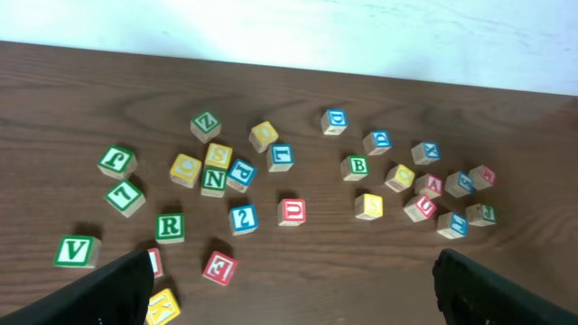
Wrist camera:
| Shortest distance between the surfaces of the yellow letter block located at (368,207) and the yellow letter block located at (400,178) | 47 millimeters |
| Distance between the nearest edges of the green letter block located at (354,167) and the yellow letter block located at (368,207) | 28 millimeters |
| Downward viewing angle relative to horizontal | 62 degrees |
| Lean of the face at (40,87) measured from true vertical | 90 degrees |
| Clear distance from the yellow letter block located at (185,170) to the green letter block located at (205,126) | 38 millimeters |
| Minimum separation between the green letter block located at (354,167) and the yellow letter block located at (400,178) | 45 millimeters |
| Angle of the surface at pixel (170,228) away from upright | 88 degrees |
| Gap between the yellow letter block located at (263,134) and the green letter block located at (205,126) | 42 millimeters |
